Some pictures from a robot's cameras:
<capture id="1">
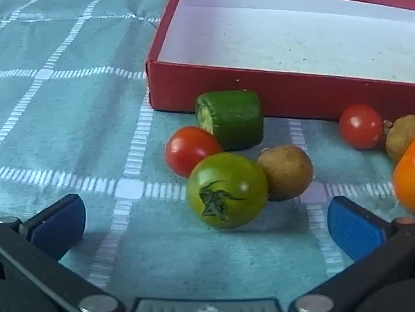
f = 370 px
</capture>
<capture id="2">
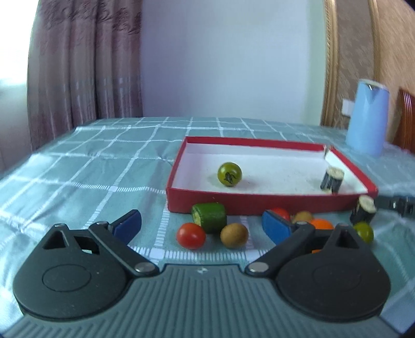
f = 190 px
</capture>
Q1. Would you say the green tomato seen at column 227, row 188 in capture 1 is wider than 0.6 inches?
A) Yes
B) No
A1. A)

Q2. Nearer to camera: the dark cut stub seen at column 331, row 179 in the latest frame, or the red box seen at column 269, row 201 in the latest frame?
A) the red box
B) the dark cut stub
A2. A)

